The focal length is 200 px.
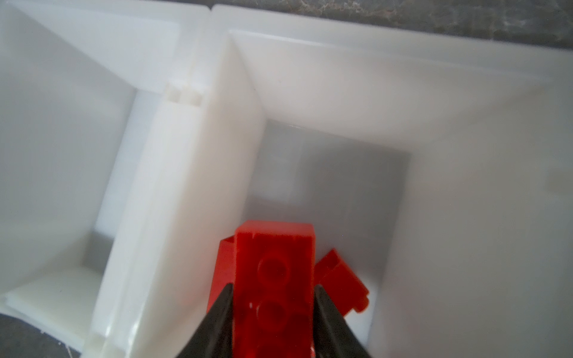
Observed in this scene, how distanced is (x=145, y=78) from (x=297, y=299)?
0.163 m

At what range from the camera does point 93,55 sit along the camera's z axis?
0.130m

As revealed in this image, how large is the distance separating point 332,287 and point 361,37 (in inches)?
3.98

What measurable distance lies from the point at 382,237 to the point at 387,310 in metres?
0.038

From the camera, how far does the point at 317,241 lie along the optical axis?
13.4cm

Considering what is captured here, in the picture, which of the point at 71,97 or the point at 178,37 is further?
the point at 71,97

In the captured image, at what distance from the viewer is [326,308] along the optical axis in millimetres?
77

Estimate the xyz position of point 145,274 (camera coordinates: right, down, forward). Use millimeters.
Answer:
(-45, 31, 69)

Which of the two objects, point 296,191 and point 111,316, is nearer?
point 111,316

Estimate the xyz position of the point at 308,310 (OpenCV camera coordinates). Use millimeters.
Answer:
(12, 45, 73)

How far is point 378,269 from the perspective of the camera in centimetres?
12.6

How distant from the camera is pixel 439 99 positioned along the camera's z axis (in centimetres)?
7.3

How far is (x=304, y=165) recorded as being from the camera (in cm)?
14.0

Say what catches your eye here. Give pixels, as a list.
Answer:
- red brick (274, 279)

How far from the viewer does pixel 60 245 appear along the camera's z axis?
14.6cm

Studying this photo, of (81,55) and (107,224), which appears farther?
(107,224)

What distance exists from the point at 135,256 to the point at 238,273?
3.6 cm

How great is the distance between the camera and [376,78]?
0.073 metres
